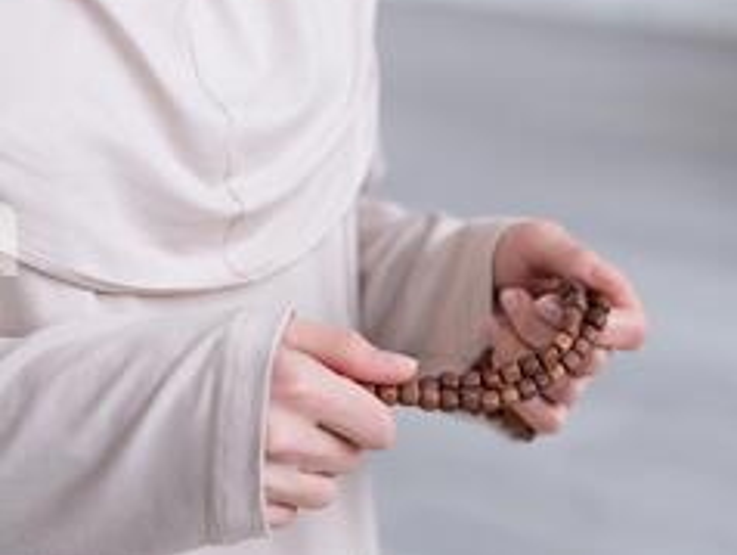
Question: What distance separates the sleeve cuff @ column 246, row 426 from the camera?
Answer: 1.37m

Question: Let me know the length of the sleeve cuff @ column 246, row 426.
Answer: 0.10m

